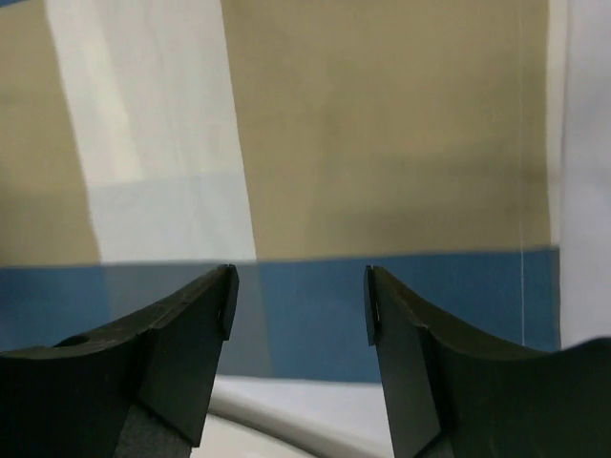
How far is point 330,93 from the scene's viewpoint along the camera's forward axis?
22.6 cm

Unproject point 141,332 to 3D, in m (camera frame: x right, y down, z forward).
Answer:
(-0.038, 0.023, 0.082)

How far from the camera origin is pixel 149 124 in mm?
259

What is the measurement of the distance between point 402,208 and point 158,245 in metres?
0.18

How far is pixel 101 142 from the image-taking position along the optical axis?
272mm

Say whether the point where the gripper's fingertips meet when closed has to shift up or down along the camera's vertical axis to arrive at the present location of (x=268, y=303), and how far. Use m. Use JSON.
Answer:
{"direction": "down", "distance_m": 0.036}

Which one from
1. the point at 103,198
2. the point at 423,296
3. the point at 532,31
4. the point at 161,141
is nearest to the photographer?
the point at 532,31

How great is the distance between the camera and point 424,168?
8.77 inches

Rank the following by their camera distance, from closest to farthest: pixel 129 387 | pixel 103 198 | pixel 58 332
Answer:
pixel 129 387 < pixel 103 198 < pixel 58 332

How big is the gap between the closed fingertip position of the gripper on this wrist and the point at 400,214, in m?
0.10

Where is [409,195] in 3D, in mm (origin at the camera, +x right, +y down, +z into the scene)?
(58, -19, 228)

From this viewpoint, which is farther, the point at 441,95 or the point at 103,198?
the point at 103,198

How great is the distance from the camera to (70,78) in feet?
0.88

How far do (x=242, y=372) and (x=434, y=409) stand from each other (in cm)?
23.8

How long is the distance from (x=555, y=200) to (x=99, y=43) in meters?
0.31

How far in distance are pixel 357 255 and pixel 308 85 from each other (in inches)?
4.33

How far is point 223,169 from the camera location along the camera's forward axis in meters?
0.25

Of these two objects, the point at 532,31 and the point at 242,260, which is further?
the point at 242,260

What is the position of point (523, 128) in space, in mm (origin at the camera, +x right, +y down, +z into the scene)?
(117, -55, 207)

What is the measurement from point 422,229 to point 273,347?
0.442ft

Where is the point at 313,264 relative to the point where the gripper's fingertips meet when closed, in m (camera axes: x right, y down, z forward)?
(0.006, 0.007, 0.101)

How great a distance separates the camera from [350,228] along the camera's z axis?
0.24 metres

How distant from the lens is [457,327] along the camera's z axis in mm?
85

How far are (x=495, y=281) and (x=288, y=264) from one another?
0.13 metres

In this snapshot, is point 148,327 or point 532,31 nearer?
point 148,327

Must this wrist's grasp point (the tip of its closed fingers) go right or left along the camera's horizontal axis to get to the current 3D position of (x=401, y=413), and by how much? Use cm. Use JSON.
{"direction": "right", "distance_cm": 2.8}

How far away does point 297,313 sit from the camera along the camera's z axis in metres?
0.26
